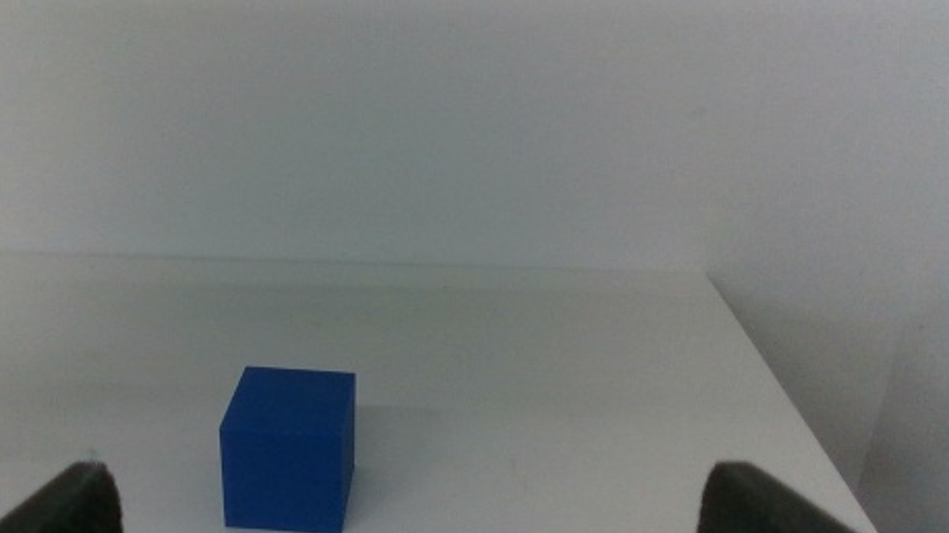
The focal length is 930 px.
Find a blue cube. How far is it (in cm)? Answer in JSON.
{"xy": [289, 453], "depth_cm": 37.7}
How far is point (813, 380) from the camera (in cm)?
68.8
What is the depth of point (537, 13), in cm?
59.0
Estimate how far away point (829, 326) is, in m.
0.671
